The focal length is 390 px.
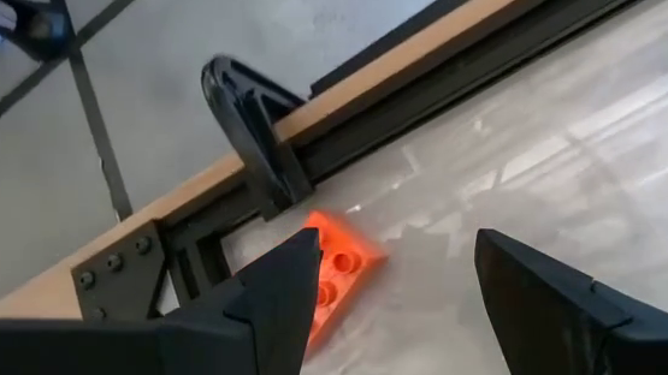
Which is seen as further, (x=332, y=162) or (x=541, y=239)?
(x=332, y=162)

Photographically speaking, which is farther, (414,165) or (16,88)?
(16,88)

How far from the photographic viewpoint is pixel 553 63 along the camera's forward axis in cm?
14.9

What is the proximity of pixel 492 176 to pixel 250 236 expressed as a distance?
0.11 m

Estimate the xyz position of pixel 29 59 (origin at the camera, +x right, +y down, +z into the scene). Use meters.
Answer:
(-1.248, -0.527, 1.632)

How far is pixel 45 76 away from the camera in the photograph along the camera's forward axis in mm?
1585

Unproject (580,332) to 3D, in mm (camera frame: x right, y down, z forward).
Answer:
(40, 23, 61)

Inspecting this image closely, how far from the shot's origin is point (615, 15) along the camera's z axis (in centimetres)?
14.1

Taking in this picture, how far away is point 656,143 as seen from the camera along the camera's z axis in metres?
0.13

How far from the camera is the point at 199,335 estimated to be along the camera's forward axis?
0.05m

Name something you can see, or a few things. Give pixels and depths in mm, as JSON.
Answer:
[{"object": "orange block", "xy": [338, 272], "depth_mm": 149}]

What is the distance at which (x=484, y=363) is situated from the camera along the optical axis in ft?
0.50

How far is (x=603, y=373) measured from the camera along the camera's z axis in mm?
56

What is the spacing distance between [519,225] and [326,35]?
1.10 m

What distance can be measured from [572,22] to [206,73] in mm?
142

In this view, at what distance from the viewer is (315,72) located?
1.14 m

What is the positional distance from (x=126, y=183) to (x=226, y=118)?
1368mm

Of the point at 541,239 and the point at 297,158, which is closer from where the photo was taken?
the point at 541,239
